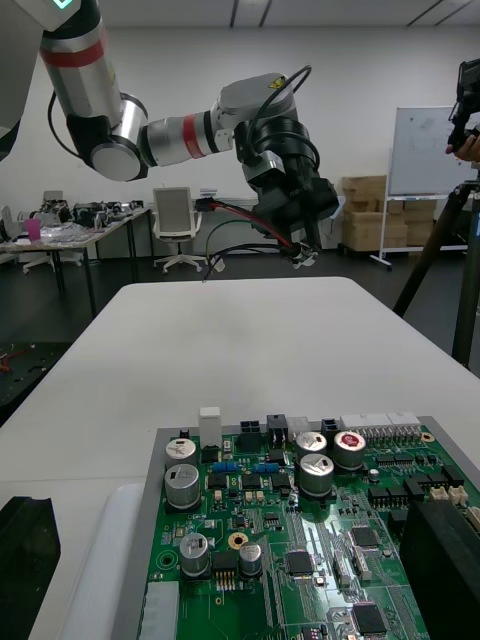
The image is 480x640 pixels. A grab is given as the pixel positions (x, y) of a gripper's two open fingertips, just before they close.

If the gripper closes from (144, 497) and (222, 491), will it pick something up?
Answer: Yes

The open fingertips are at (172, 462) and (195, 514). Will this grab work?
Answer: No

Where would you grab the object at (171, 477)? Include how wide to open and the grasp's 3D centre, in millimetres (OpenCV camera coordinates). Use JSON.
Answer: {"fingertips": [[146, 499], [220, 488]], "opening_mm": 39, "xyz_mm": [-27, 91, 206]}

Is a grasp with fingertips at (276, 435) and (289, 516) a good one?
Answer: No

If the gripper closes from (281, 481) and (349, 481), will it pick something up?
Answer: Yes

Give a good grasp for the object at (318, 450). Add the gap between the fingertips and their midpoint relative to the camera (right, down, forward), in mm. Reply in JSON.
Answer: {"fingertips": [[299, 432], [330, 517]], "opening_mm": 67, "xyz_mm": [44, 84, 221]}

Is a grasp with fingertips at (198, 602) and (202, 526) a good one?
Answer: Yes

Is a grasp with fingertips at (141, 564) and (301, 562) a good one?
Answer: Yes

